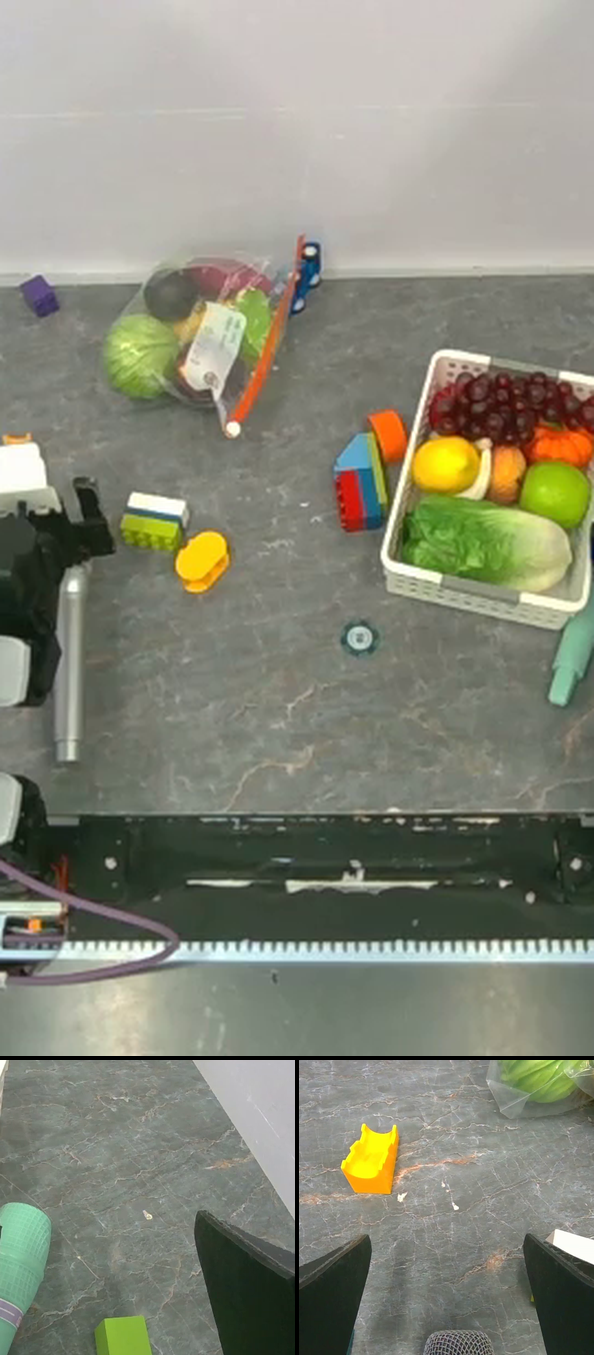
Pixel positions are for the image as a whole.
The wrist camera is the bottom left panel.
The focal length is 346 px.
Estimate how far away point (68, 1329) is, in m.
0.214
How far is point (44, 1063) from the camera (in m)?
0.382
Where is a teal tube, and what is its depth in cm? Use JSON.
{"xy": [11, 1288], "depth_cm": 18.2}
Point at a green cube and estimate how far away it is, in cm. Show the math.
Location: (123, 1342)
Endpoints: (96, 1345), (149, 1341)
Size in the image = sqrt((149 - 96)^2 + (1345 - 1341)^2) = 53 px
Physical size: about 3.1 cm
Distance = focal length * physical size / size in the image = 346 * 3.1 / 53 = 20.2 cm
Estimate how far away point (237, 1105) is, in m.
0.445
